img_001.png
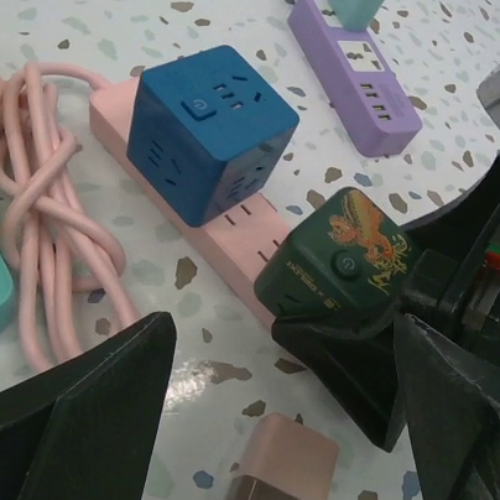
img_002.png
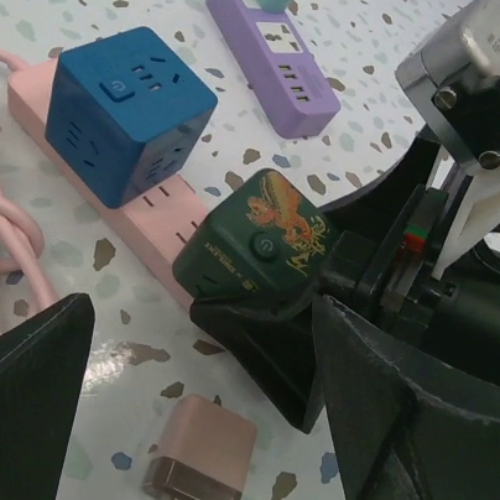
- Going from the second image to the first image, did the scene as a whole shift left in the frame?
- No.
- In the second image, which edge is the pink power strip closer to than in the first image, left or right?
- Left.
